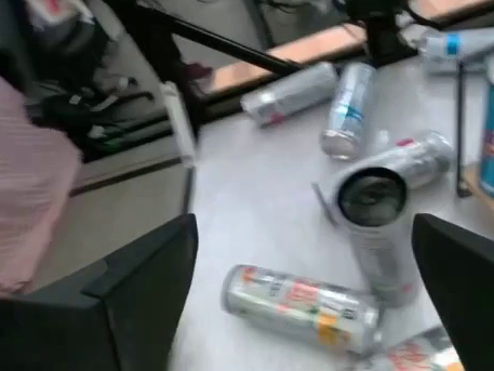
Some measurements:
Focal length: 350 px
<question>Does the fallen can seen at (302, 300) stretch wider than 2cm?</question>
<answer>Yes.</answer>
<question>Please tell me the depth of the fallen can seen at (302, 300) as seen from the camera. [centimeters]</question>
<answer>32.9cm.</answer>
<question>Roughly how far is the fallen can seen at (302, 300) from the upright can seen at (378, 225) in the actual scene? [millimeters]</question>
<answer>126mm.</answer>
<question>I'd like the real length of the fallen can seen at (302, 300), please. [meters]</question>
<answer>0.161m.</answer>
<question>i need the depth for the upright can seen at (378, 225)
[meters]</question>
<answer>0.246m.</answer>
